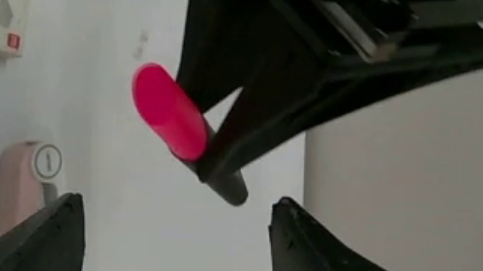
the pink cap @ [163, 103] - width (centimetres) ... 1.7
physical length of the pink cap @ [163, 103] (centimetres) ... 4.0
